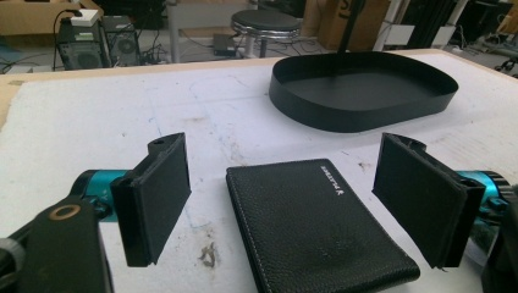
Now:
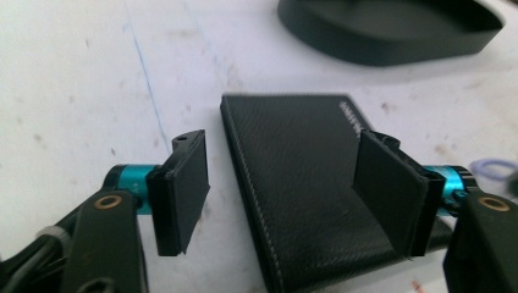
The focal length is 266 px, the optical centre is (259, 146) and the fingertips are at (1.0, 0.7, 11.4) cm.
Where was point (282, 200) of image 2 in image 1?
[275, 247]
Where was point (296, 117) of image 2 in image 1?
[284, 182]
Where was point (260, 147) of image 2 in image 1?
[257, 205]
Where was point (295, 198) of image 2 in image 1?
[285, 245]
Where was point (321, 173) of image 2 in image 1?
[306, 225]
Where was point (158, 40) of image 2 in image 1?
[176, 127]
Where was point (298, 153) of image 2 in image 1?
[287, 210]
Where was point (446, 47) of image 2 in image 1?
[411, 110]
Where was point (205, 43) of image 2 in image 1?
[212, 126]
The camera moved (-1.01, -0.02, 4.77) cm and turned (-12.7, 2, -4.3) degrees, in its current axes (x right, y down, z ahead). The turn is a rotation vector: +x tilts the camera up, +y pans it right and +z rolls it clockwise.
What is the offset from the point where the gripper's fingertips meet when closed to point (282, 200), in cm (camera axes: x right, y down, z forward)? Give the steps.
Same point in image 1: (275, 247)
Lens distortion: small
Without the rotation = (275, 247) rotated by (12.7, -2, 4.3) degrees = (260, 184)
Shift in x = 260 - 282 = -22 px
Pixels from centre = 260 - 259 = 1 px
Depth = (focal length * move right - pixels from centre * move ahead) / shift = (266 * (-1.01) - 1 * 4.77) / (-22) = (-268.66 - 4.77) / (-22) = -273.43 / (-22) = 12.4 cm
Right of the camera = (x - centre x) * depth / focal length = (282 - 259) * 12.4 / 266 = 1.1 cm
Down from the camera = (y - centre y) * depth / focal length = (200 - 146) * 12.4 / 266 = 2.5 cm
Offset = (right, down, depth) - fingertips = (1.1, 2.5, 12.4) - (1.0, 0.7, 11.4) = (0.1, 1.8, 1.0) cm
Between the fingers? no
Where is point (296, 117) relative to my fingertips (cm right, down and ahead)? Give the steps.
Same point in image 1: (284, 182)
Lens distortion: small
Without the rotation = (284, 182) rotated by (12.7, -2, 4.3) degrees = (274, 124)
Shift in x = 274 - 296 = -22 px
Pixels from centre = 274 - 259 = 15 px
Depth = (focal length * move right - pixels from centre * move ahead) / shift = (266 * (-1.01) - 15 * 4.77) / (-22) = (-268.66 - 71.55) / (-22) = -340.21 / (-22) = 15.5 cm
Right of the camera = (x - centre x) * depth / focal length = (296 - 259) * 15.5 / 266 = 2.2 cm
Down from the camera = (y - centre y) * depth / focal length = (117 - 146) * 15.5 / 266 = -1.7 cm
Offset = (right, down, depth) - fingertips = (2.2, -1.7, 15.5) - (1.0, 0.7, 11.4) = (1.2, -2.4, 4.1) cm
Between the fingers? no
